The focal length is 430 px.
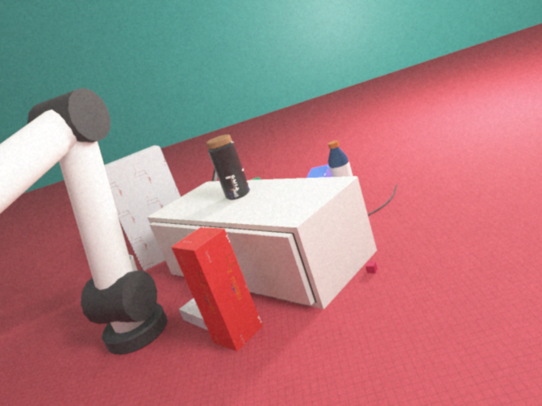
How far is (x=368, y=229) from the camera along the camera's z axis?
91.1 cm

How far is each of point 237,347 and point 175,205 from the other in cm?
46.6

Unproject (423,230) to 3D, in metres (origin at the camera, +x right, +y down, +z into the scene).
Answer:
(0.333, 0.061, 0.952)

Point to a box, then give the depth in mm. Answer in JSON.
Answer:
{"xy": [218, 287], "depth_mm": 733}

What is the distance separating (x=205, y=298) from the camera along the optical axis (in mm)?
750

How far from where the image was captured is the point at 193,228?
0.946 meters

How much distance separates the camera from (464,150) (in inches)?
51.72

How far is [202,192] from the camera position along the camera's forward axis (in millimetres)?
1137

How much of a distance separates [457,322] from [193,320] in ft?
1.639

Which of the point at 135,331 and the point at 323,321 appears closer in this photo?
the point at 323,321

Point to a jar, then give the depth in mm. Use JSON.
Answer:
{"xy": [228, 167], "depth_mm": 962}

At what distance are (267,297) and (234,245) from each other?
0.435 ft

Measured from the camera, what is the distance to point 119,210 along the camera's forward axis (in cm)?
117.2

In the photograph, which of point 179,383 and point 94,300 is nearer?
point 179,383

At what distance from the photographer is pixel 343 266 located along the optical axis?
84.6 cm

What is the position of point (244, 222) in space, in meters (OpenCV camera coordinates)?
(-0.051, 0.039, 0.843)

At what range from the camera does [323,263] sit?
80.1 cm

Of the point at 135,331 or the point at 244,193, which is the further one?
the point at 244,193

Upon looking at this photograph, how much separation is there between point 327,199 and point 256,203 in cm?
17.5
